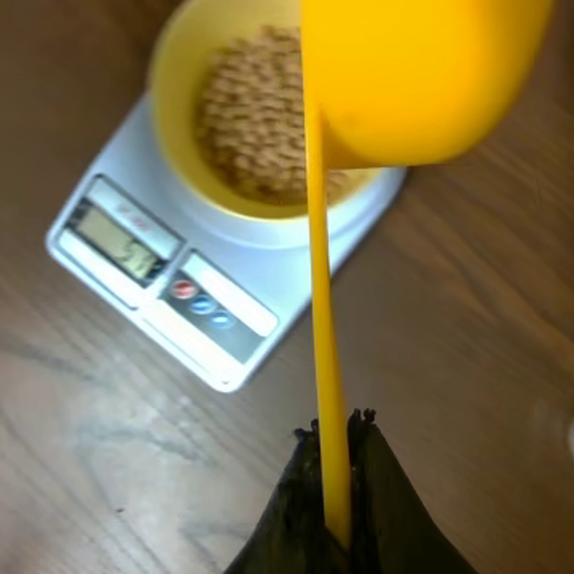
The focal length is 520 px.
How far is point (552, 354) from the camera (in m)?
0.317
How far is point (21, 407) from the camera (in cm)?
33.9
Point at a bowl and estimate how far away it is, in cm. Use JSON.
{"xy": [182, 47], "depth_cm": 24.7}
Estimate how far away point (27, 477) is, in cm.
34.1
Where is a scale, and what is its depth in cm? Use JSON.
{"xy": [193, 268], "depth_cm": 30.7}
